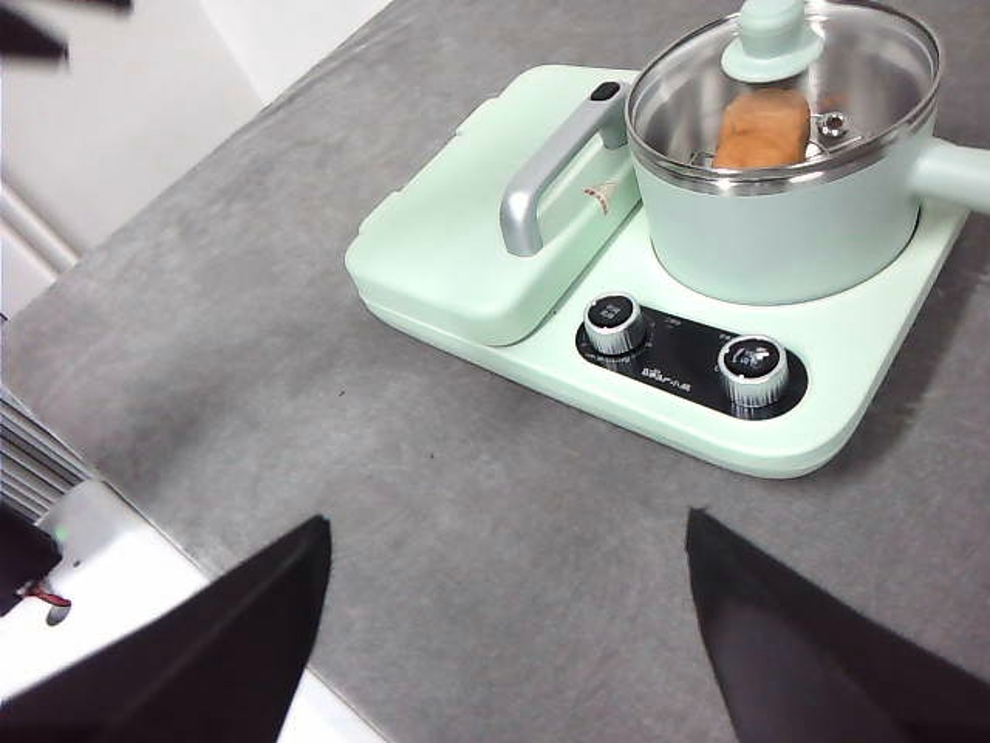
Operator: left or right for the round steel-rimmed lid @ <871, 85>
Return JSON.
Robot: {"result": "right"}
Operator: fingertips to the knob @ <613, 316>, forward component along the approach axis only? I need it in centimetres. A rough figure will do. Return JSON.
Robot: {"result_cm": 28}
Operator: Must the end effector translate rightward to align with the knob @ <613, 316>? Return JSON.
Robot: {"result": true}
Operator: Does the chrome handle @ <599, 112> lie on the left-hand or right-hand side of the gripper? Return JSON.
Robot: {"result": "right"}
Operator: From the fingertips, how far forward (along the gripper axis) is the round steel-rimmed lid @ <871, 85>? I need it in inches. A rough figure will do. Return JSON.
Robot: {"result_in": 12}
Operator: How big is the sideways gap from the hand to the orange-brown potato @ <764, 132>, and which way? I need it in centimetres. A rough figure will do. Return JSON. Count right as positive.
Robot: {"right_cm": 13}
